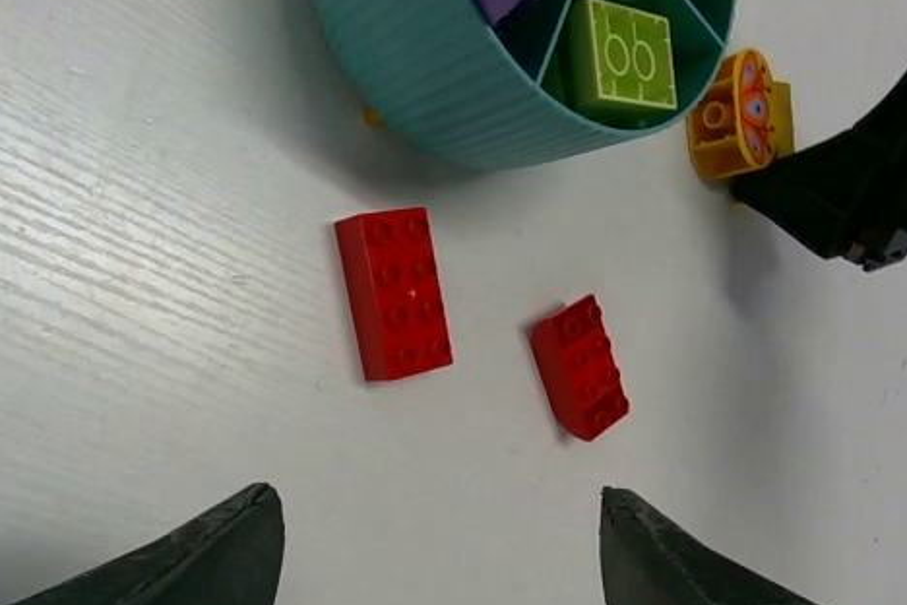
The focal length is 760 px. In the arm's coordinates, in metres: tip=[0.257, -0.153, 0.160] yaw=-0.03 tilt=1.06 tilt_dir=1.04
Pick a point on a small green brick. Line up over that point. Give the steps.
Small green brick: at (621, 43)
Where the gripper would land: (174, 463)
Error right in the picture ~ 0.112 m
Error up in the picture ~ 0.141 m
Picture right, in the arm's axes = (cos(yaw), sin(yaw)) = (cos(-0.03), sin(-0.03)) = (1.000, -0.030)
Picture up, in the arm's axes = (-sin(yaw), cos(yaw)) = (0.030, 1.000)
Move = error right * picture right + error up * picture up = 0.112 * (1.000, -0.030) + 0.141 * (0.030, 1.000) = (0.116, 0.138) m
Goal = tip + move = (0.257, -0.153) + (0.116, 0.138) = (0.373, -0.015) m
Distance to move = sqrt(0.116**2 + 0.138**2) = 0.180 m
Lined up already (within 0.02 m)? 0.180 >= 0.02, so no
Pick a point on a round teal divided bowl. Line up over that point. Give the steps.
Round teal divided bowl: at (417, 51)
Where the gripper would land: (174, 463)
Error right in the picture ~ 0.053 m
Error up in the picture ~ 0.133 m
Picture right, in the arm's axes = (cos(yaw), sin(yaw)) = (cos(-0.03), sin(-0.03)) = (1.000, -0.030)
Picture up, in the arm's axes = (-sin(yaw), cos(yaw)) = (0.030, 1.000)
Move = error right * picture right + error up * picture up = 0.053 * (1.000, -0.030) + 0.133 * (0.030, 1.000) = (0.057, 0.131) m
Goal = tip + move = (0.257, -0.153) + (0.057, 0.131) = (0.314, -0.022) m
Distance to move = sqrt(0.057**2 + 0.131**2) = 0.143 m
Lined up already (within 0.02 m)? 0.143 >= 0.02, so no
